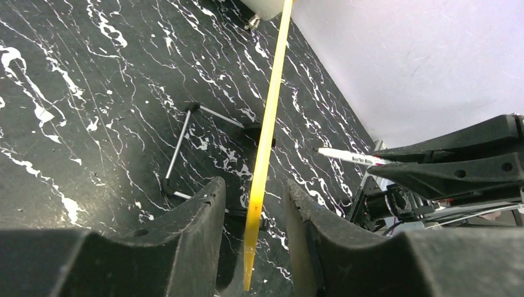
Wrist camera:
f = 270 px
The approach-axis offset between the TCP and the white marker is 3.5 in.
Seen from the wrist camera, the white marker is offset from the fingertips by 4.6 in to the right.
